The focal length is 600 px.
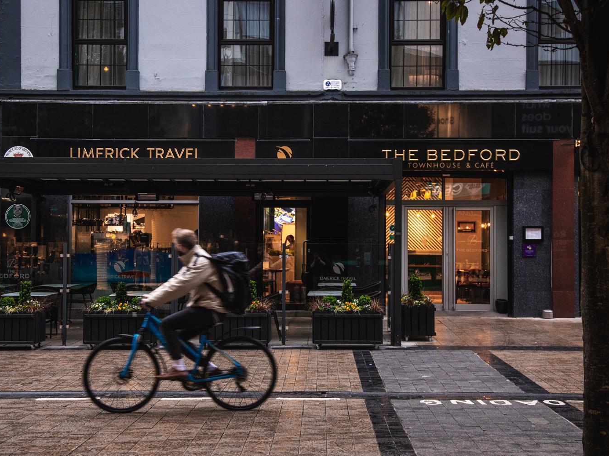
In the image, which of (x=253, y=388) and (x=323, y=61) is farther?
(x=323, y=61)

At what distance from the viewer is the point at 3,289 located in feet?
35.3

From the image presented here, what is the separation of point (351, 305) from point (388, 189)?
3.11 m

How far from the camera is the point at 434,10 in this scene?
14.4 metres

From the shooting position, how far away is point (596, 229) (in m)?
3.92

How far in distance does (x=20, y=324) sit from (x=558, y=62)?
12.8m

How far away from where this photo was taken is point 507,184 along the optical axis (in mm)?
14384

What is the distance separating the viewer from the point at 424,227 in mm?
14846

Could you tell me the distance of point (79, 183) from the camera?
12.5 m

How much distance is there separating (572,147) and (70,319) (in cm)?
1147

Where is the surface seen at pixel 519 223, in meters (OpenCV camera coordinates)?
(5.05, -0.11, 14.04)

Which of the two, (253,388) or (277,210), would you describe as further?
(277,210)

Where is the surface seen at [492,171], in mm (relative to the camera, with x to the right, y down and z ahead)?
(4456, -1348, 14237)

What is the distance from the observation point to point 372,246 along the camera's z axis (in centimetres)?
1062

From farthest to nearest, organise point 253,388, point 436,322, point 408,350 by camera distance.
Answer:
point 436,322
point 408,350
point 253,388

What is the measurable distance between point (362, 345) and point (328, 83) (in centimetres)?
659

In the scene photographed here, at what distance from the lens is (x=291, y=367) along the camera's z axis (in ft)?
28.2

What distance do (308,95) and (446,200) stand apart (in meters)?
4.22

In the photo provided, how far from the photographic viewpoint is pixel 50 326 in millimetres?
11335

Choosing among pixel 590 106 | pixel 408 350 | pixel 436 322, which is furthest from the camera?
pixel 436 322

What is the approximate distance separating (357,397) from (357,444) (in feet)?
5.68

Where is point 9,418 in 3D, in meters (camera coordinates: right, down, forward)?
(-2.97, 1.91, 6.04)

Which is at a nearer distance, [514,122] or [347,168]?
[347,168]
